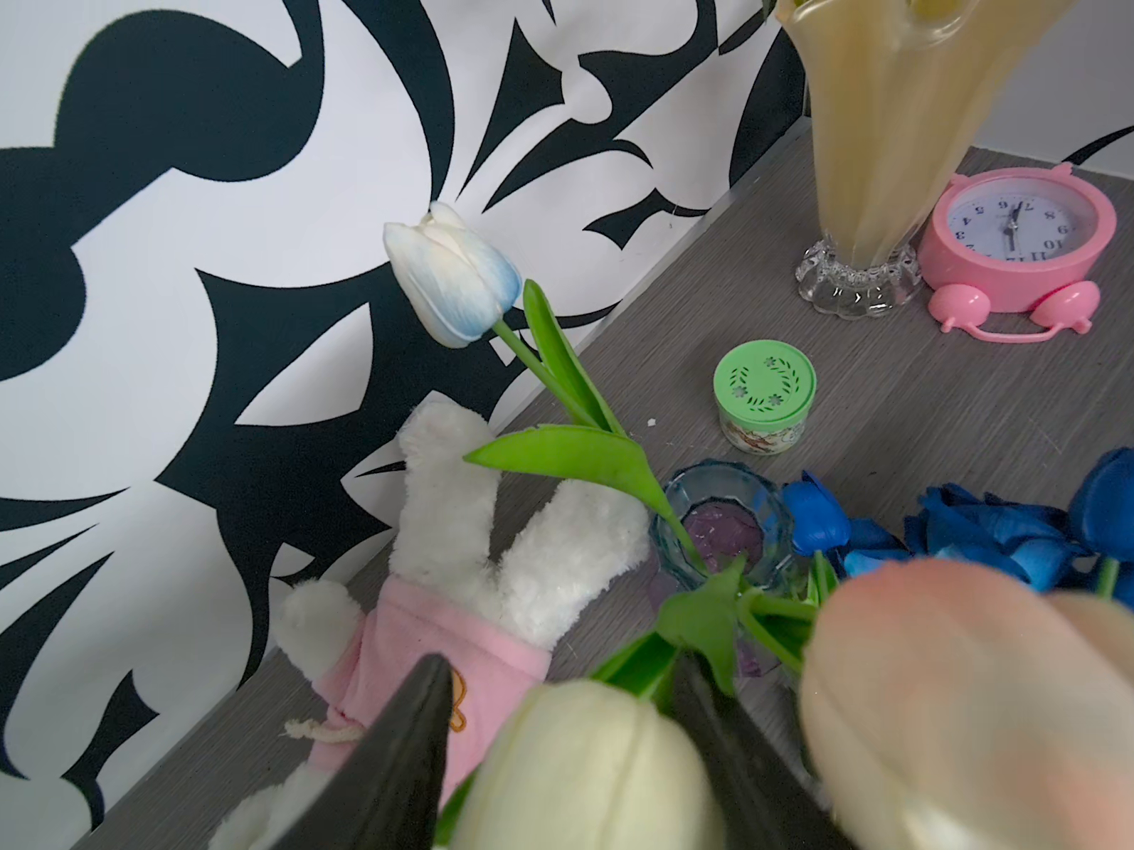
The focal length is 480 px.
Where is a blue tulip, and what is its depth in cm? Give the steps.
Location: (461, 282)
Edges: (408, 296), (489, 245)
Size in pixels = sqrt((489 - 408)^2 + (296 - 245)^2) = 96 px
Real size: about 3.1 cm
Depth = focal length * real size / size in pixels = 480 * 3.1 / 96 = 15.5 cm
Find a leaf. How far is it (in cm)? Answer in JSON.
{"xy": [555, 348], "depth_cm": 21.2}
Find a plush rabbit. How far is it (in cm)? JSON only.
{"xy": [489, 614], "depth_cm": 29.5}
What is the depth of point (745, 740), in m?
0.073
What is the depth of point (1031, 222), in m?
0.357
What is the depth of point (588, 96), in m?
0.378
